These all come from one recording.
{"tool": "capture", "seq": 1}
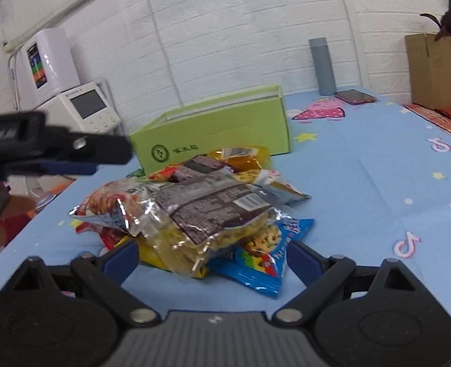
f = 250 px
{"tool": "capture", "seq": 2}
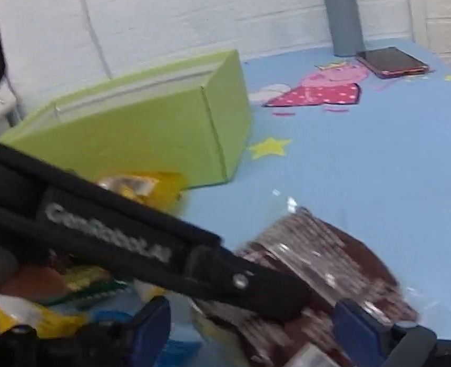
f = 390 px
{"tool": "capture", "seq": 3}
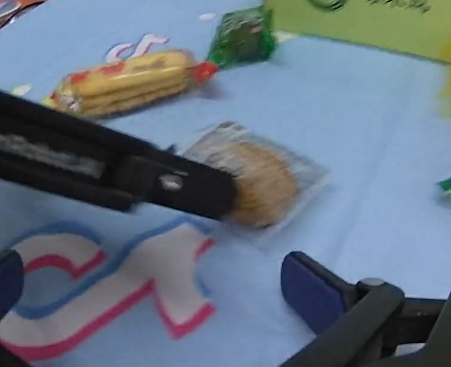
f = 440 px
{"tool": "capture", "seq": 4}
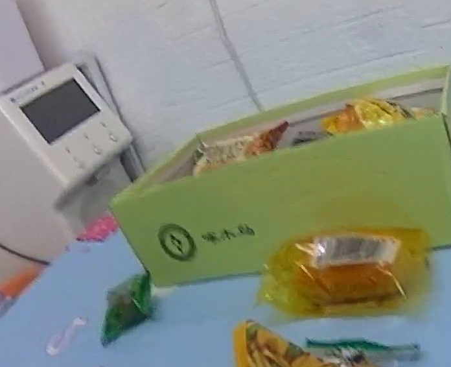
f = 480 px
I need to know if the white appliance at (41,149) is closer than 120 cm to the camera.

yes

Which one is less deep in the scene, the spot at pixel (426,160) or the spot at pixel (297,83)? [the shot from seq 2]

the spot at pixel (426,160)

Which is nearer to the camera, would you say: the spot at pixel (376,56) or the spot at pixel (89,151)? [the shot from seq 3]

the spot at pixel (89,151)

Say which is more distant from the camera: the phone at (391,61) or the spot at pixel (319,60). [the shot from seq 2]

the spot at pixel (319,60)

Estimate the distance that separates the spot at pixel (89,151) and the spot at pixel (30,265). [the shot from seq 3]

11.0 cm

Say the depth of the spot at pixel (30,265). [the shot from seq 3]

18.7 cm

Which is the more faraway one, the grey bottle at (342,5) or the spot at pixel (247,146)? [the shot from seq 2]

the grey bottle at (342,5)

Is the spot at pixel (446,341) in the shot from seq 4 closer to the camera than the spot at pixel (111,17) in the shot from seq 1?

yes

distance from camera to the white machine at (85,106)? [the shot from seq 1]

80.1 cm

